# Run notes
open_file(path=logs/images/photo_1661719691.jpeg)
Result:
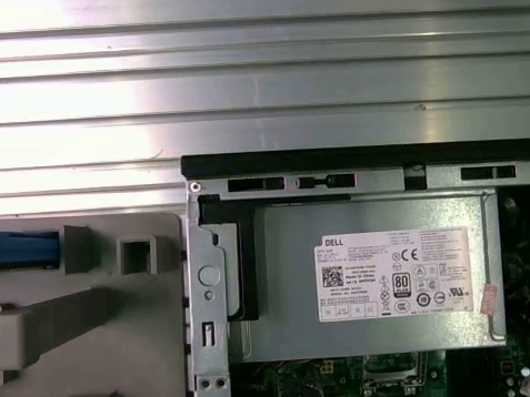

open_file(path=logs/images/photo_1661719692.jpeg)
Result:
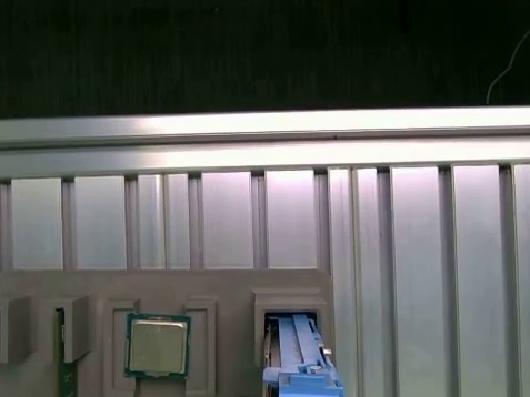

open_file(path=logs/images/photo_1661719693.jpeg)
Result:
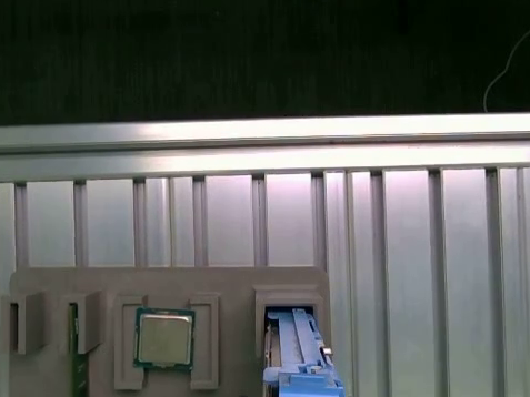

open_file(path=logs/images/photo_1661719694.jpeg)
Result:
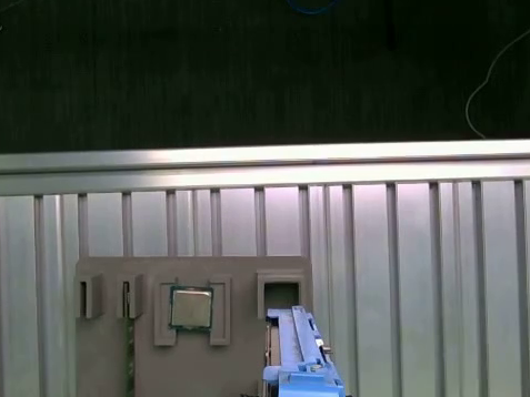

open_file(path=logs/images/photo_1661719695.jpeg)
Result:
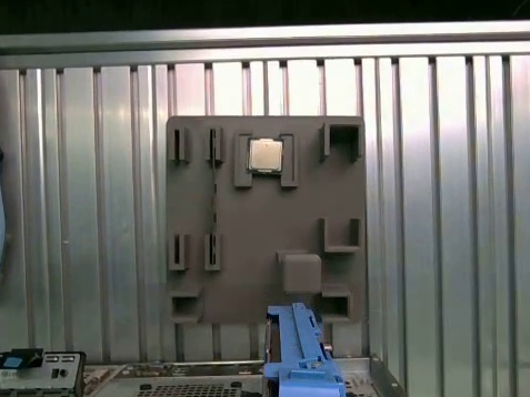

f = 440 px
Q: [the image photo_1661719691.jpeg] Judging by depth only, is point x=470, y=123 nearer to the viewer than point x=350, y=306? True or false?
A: False
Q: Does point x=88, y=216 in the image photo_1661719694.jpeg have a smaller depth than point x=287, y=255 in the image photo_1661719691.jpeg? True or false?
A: False
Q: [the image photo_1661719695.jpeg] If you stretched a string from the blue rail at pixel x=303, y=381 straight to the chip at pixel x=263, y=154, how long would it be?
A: 336 millimeters
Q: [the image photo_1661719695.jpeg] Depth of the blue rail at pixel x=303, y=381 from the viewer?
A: 127 millimeters
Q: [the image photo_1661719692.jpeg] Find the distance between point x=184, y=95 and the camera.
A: 1100 millimeters
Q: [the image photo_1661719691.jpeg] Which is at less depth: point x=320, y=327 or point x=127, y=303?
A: Point x=320, y=327
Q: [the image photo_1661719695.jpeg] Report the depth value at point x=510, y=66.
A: 471 millimeters
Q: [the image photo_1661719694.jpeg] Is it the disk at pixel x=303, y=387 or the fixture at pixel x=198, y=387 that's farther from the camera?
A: The fixture
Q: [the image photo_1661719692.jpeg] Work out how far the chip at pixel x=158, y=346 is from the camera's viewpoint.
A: 250 millimeters
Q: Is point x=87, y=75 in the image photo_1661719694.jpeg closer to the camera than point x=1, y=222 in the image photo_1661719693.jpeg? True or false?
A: False
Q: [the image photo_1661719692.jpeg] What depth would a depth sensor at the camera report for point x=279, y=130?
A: 278 millimeters
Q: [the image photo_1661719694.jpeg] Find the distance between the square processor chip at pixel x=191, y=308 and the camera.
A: 369 millimeters
